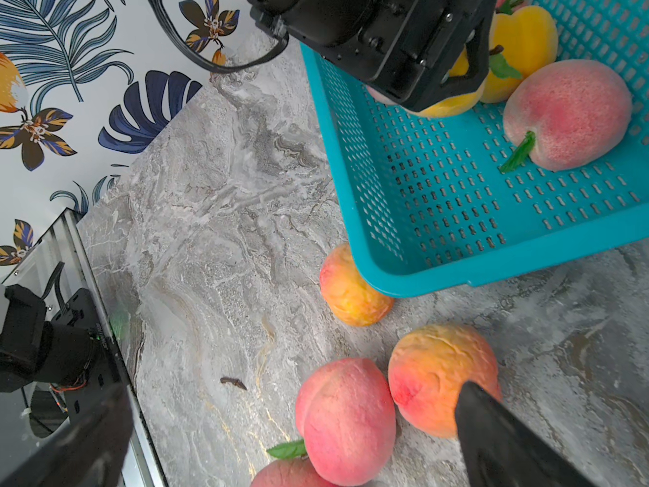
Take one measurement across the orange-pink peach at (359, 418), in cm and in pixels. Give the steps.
Physical size ≈ 6.5 cm
Edges: (303, 437), (393, 407)
Size in pixels = sqrt((393 - 303)^2 + (437 - 407)^2) = 95 px
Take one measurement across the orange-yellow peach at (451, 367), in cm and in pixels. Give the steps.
Physical size ≈ 7.1 cm
Edges: (400, 410), (485, 341)
Size in pixels = sqrt((485 - 400)^2 + (410 - 341)^2) = 109 px
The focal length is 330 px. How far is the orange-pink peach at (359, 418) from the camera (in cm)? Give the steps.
Depth = focal length * physical size / size in pixels = 330 * 6.5 / 95 = 22.6 cm
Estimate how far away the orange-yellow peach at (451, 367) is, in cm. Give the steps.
Depth = focal length * physical size / size in pixels = 330 * 7.1 / 109 = 21.5 cm
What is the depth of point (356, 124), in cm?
37.7
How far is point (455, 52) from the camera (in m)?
0.169
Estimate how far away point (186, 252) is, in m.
0.450
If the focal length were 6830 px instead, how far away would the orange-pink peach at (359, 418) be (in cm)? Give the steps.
Depth = focal length * physical size / size in pixels = 6830 * 6.5 / 95 = 467.3 cm
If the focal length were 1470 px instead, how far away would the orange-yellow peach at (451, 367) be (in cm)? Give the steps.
Depth = focal length * physical size / size in pixels = 1470 * 7.1 / 109 = 95.8 cm
